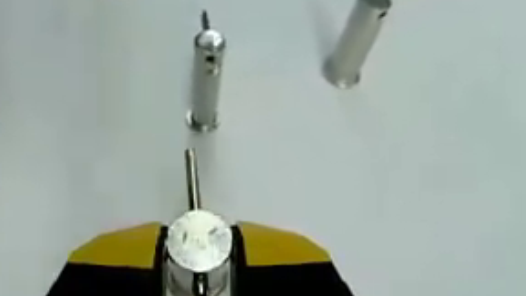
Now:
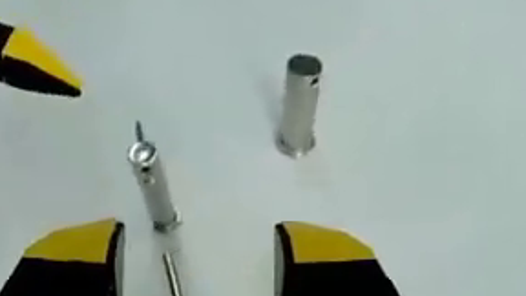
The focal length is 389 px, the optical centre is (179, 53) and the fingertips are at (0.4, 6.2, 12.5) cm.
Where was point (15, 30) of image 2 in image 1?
out of view
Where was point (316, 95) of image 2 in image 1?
[377, 32]
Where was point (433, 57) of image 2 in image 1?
[477, 34]
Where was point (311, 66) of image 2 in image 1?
[381, 0]
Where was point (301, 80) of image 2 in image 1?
[369, 11]
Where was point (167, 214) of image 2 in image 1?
[207, 114]
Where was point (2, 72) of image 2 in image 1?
out of view
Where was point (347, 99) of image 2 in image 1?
[391, 51]
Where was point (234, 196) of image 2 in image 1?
[276, 113]
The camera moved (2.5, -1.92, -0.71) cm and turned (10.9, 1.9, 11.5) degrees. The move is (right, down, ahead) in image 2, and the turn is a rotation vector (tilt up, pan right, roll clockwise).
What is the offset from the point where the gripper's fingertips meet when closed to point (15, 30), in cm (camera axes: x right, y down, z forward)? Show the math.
Same point in image 1: out of view, so can't triangulate
Depth by eye ~ 20.2 cm
Right of the camera ~ -9.1 cm
Down from the camera ~ -1.3 cm
Offset = (right, down, depth) - fingertips = (-9.1, -1.3, 20.2) - (0.4, 6.2, 12.5) = (-9.5, -7.5, 7.7) cm
Between the fingers? no
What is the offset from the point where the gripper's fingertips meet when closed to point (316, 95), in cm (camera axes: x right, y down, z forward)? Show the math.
Same point in image 1: (377, 32)
Lens distortion: too large to triangulate
Depth by eye ~ 20.4 cm
Right of the camera ~ 7.5 cm
Down from the camera ~ 2.3 cm
Offset = (right, down, depth) - fingertips = (7.5, 2.3, 20.4) - (0.4, 6.2, 12.5) = (7.1, -3.9, 7.9) cm
Between the fingers? no
